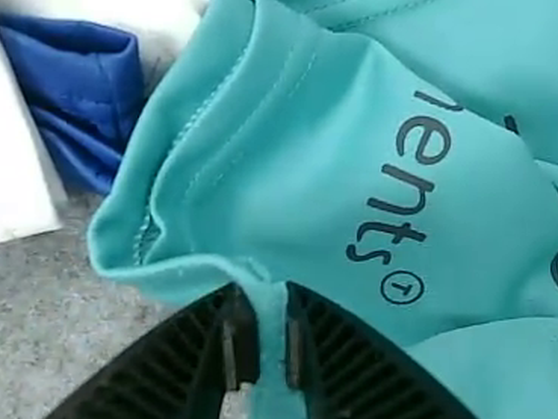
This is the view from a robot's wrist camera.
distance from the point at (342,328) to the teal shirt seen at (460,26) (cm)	8.9
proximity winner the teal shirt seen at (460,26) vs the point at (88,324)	teal shirt seen at (460,26)
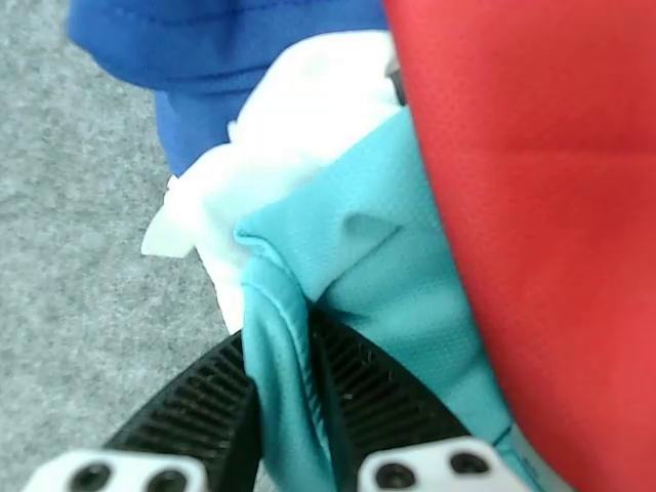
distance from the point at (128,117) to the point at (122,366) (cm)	7.2
